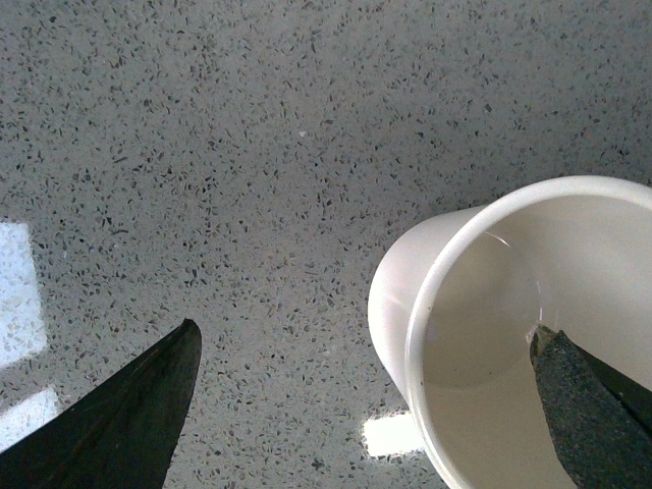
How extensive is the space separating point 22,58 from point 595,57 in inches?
10.12

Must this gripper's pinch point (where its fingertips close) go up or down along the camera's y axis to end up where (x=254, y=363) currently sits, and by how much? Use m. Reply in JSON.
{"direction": "down", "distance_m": 0.029}

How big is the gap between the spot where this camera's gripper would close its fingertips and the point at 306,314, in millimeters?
82

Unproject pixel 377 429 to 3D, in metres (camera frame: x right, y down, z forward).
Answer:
(0.024, 0.081, 0.184)

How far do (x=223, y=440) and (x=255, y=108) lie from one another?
5.82 inches

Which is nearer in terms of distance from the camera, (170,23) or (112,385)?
(112,385)

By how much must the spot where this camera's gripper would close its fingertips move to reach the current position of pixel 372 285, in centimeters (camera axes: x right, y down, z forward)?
(1.1, -0.7, 6.9)

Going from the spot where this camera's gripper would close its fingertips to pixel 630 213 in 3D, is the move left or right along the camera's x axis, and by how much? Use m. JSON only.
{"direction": "right", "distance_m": 0.070}

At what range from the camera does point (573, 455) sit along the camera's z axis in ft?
0.281

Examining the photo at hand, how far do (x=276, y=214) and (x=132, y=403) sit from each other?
0.117 m

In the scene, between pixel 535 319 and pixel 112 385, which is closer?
pixel 112 385

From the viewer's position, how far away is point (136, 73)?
17.5 cm

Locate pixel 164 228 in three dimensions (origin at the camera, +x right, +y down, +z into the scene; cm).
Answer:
(-7.0, -0.9, 17.6)

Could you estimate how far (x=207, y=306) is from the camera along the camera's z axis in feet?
0.584

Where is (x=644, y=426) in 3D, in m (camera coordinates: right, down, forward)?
(0.055, 0.030, 0.069)

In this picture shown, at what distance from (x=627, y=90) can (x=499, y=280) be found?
11.0 centimetres

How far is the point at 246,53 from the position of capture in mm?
178

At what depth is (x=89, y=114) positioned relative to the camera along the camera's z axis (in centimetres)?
17.4

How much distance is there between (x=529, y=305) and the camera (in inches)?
7.30

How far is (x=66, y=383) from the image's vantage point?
0.174 meters

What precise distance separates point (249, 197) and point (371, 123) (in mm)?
63

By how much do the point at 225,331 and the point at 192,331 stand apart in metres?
0.086

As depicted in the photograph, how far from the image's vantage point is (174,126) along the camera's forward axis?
17.6 cm

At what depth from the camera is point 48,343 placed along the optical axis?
17.3 cm
